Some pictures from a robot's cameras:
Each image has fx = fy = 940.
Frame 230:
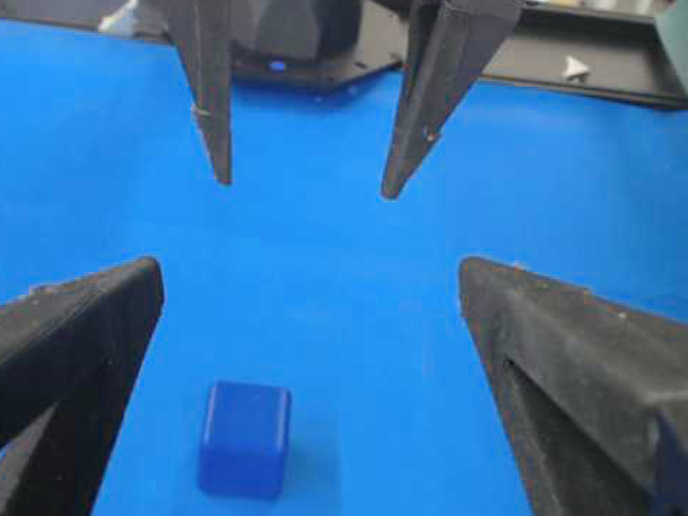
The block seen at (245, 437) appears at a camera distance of 0.429 meters.
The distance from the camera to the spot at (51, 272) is 0.551 meters.
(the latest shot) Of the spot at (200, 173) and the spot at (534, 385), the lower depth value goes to the spot at (534, 385).
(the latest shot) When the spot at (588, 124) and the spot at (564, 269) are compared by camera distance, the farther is the spot at (588, 124).
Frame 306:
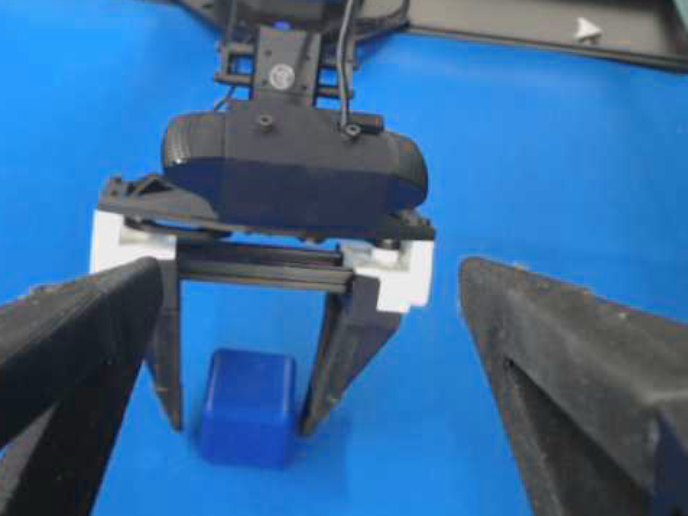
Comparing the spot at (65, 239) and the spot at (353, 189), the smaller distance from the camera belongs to the spot at (353, 189).
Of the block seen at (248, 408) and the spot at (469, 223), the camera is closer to the block seen at (248, 408).
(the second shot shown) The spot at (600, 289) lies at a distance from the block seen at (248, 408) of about 0.258 meters.
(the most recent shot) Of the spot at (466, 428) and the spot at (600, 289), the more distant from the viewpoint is the spot at (600, 289).
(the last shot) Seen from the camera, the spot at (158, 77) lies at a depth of 0.675 meters.
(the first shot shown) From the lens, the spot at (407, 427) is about 0.504 meters away.
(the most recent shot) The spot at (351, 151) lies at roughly 0.308 meters from the camera.
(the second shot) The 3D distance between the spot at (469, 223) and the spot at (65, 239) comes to 0.250 meters.
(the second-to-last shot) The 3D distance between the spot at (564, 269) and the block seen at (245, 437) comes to 0.283 meters.
